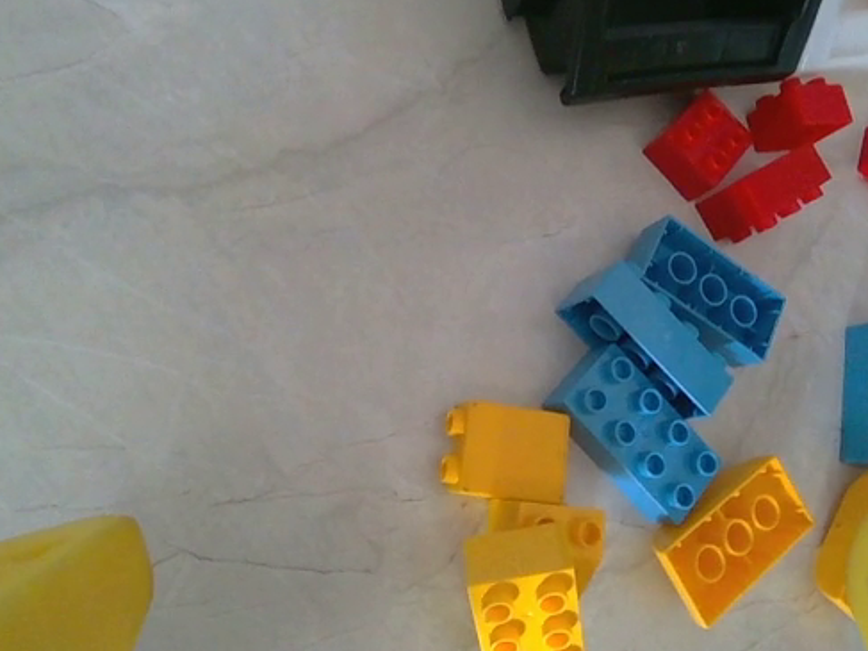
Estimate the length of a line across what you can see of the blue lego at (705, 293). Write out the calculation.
Physical span ≈ 6.8 cm
Edges: (634, 243), (771, 340)
Apparent span = sqrt((771 - 634)^2 + (340 - 243)^2) = 168 px
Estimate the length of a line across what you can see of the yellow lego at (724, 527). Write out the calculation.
Physical span ≈ 3.6 cm
Edges: (701, 501), (765, 572)
Apparent span = sqrt((765 - 701)^2 + (572 - 501)^2) = 96 px
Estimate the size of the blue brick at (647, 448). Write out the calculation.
Physical span ≈ 6.5 cm
Edges: (576, 366), (694, 502)
Apparent span = sqrt((694 - 576)^2 + (502 - 366)^2) = 180 px
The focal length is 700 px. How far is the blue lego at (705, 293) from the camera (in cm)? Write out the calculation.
Distance from the camera = focal length * physical span / apparent span = 700 * 6.8 / 168 = 28.3 cm
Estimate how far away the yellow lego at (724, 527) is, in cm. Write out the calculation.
Distance from the camera = focal length * physical span / apparent span = 700 * 3.6 / 96 = 26.2 cm
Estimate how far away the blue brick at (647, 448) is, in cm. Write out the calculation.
Distance from the camera = focal length * physical span / apparent span = 700 * 6.5 / 180 = 25.3 cm
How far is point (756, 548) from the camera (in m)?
0.262
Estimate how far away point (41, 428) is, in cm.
20.7
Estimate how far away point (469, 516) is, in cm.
24.7
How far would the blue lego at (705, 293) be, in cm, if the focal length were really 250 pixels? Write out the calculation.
Distance from the camera = focal length * physical span / apparent span = 250 * 6.8 / 168 = 10.1 cm
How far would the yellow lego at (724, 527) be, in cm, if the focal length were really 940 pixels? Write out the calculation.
Distance from the camera = focal length * physical span / apparent span = 940 * 3.6 / 96 = 35.2 cm
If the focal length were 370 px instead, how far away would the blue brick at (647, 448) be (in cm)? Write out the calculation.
Distance from the camera = focal length * physical span / apparent span = 370 * 6.5 / 180 = 13.4 cm
